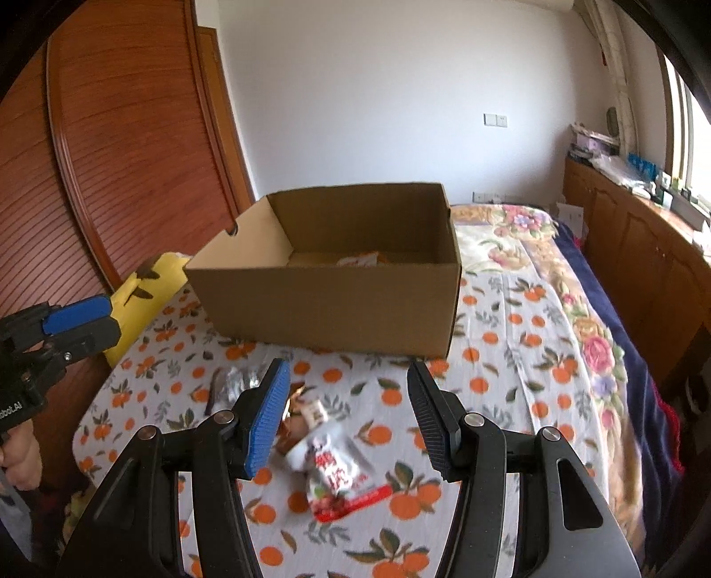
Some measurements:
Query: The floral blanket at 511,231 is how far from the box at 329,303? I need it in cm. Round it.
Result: 103 centimeters
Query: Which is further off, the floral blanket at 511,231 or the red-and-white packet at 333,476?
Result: the floral blanket
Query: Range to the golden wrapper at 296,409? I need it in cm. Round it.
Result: 26 centimeters
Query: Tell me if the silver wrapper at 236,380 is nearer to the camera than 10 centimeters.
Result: no
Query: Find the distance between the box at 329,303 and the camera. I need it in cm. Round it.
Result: 26 centimeters
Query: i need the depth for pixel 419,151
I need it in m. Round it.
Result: 1.69 meters
